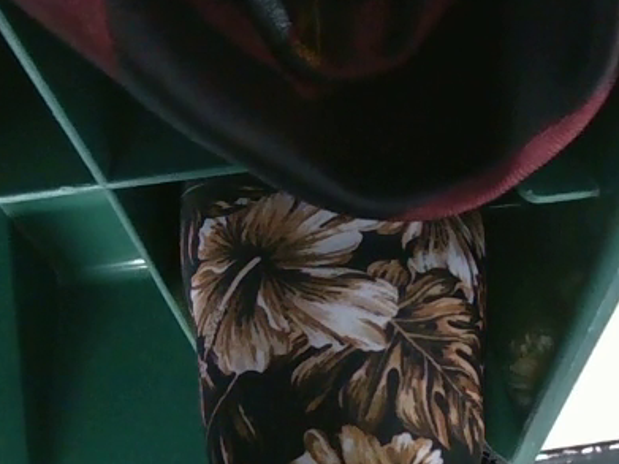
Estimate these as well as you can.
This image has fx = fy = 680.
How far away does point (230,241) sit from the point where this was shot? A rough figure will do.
about 9 cm
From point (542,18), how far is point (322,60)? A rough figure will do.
about 2 cm
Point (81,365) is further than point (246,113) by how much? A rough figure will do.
about 13 cm
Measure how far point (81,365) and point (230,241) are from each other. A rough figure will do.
about 12 cm
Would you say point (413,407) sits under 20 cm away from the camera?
yes
